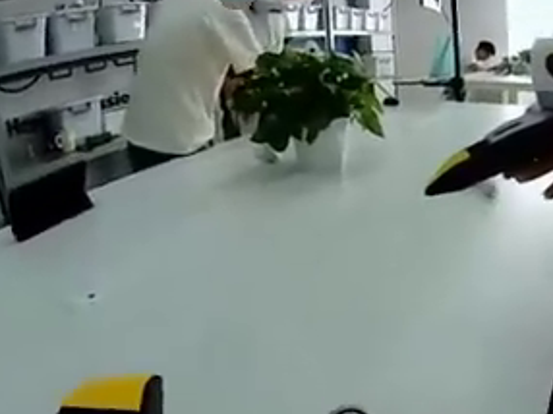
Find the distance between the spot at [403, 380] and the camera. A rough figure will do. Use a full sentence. The spot at [403, 380] appears at a camera distance of 14 in.
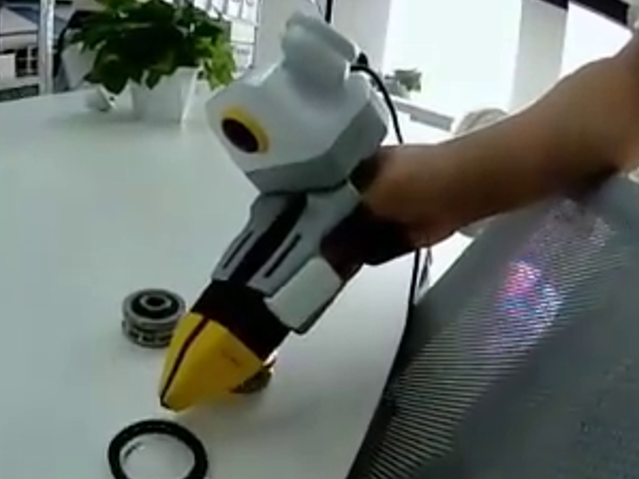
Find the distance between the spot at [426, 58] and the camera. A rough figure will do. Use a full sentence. The spot at [426, 58] appears at a camera distance of 215 in.
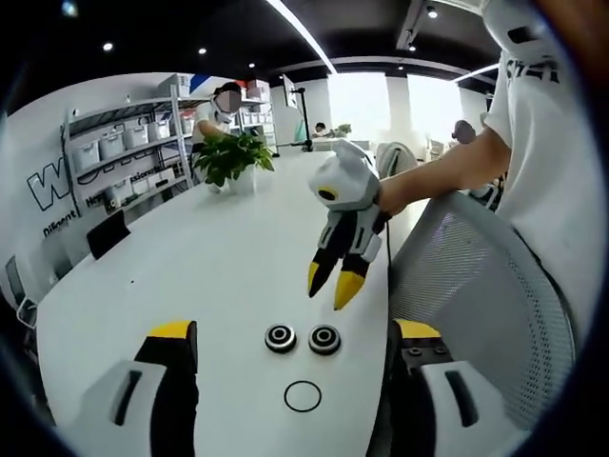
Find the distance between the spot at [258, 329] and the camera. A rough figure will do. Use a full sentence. The spot at [258, 329] appears at a camera distance of 11 in.
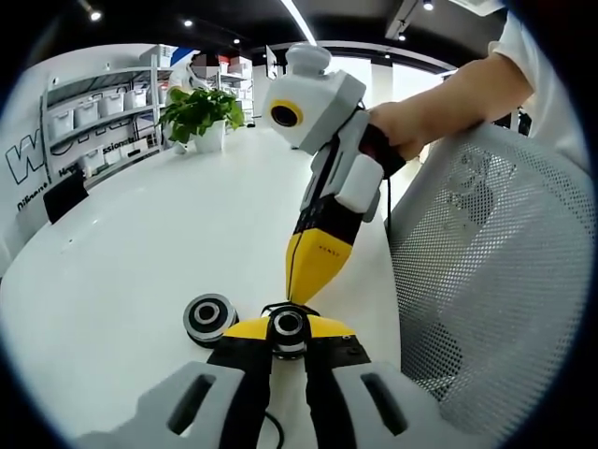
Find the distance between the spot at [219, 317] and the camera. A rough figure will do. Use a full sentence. The spot at [219, 317] appears at a camera distance of 5 in.
